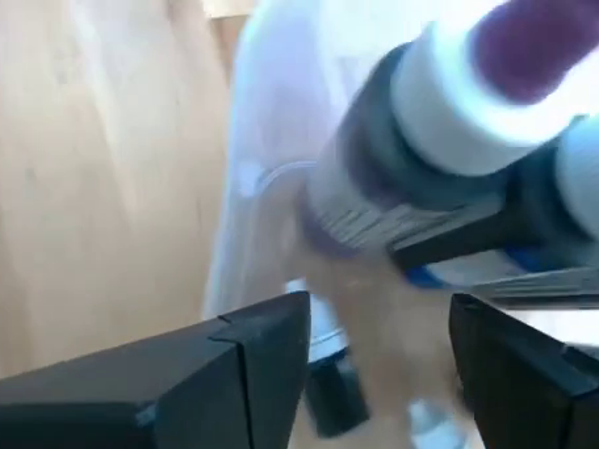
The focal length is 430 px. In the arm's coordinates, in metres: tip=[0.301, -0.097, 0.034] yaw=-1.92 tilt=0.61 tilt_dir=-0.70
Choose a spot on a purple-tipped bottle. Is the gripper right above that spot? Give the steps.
Purple-tipped bottle: pixel (469, 105)
Spot straight below the gripper: (344, 314)
Offset right in the picture ≈ -0.005 m (measured in the arm's xy plane; from this camera angle, the point appears right of the landing spot)
Offset up in the picture ≈ 0.028 m
Picture right, in the arm's axes = (cos(yaw), sin(yaw)) = (cos(-1.92), sin(-1.92)) = (-0.342, -0.940)
Picture up, in the arm's axes = (-sin(yaw), cos(yaw)) = (0.940, -0.342)
Move = offset right × picture right + offset up × picture up = -0.005 × (-0.342, -0.940) + 0.028 × (0.940, -0.342) = (0.028, -0.005) m
New position = tip + move = (0.301, -0.097) + (0.028, -0.005) = (0.329, -0.102) m
Length of the move = √(0.028² + (-0.005)²) = 0.028 m
Lined up (within 0.02 m)? 0.028 ≥ 0.02, so no
